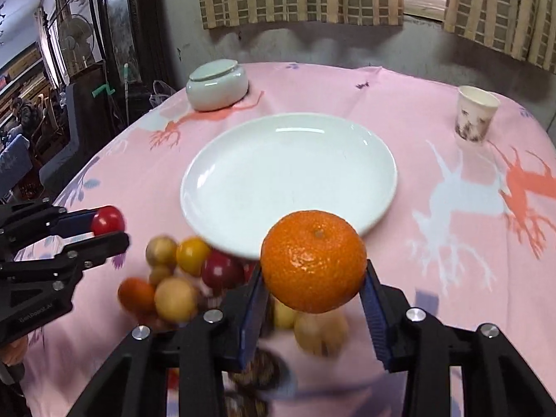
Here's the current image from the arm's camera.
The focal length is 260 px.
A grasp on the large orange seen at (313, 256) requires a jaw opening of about 44 millimetres.
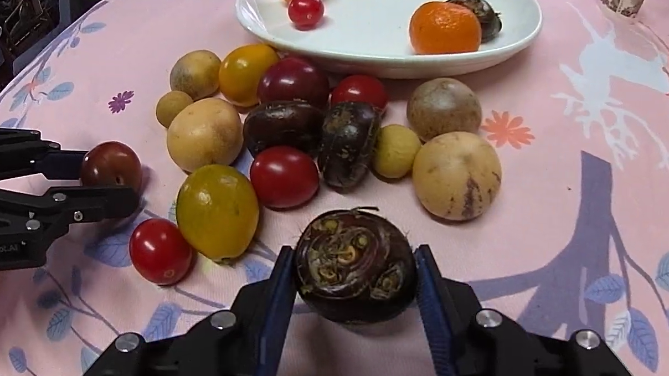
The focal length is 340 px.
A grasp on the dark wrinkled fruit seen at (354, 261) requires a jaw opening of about 39 millimetres.
